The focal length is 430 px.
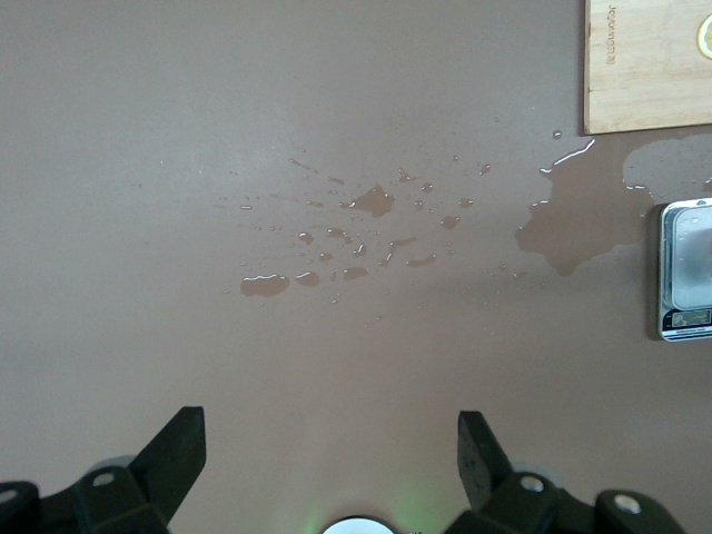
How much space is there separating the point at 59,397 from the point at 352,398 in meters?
0.46

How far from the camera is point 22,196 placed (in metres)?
0.61

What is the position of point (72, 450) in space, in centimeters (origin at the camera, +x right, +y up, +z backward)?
(-46.4, -28.9, -69.2)

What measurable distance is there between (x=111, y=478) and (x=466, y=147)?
572 mm

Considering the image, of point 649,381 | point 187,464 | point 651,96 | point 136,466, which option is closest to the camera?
point 136,466

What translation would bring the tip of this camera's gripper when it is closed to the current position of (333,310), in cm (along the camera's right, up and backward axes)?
(-2.9, 0.4, -47.7)

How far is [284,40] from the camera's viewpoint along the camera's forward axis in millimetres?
565

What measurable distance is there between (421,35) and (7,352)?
2.509 feet

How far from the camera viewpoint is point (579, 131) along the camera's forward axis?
585 mm

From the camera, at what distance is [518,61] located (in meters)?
0.57

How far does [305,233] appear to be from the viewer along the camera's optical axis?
0.62m

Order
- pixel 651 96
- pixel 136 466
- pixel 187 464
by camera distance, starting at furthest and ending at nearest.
1. pixel 651 96
2. pixel 187 464
3. pixel 136 466

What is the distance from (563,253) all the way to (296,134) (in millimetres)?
415

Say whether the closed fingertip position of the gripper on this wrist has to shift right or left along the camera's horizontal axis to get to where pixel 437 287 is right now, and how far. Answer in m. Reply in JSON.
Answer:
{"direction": "right", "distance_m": 0.125}

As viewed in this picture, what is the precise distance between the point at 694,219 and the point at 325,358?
0.55 m

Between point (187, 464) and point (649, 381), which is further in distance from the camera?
point (649, 381)

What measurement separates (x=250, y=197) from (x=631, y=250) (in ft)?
1.81

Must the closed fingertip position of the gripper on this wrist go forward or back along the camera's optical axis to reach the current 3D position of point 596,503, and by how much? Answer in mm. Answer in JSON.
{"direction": "back", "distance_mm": 59}

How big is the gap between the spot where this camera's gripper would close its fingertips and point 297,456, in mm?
584

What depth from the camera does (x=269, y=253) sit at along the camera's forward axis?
624mm

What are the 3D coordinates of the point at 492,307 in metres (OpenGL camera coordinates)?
(0.196, -0.053, -0.638)

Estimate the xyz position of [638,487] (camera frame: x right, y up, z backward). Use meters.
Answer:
(0.453, -0.352, -0.695)

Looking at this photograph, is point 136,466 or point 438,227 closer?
point 136,466

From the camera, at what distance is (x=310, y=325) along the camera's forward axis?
64.7 centimetres

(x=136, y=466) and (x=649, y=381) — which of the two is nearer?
(x=136, y=466)

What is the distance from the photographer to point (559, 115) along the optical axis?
1.904 ft

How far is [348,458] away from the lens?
2.268ft
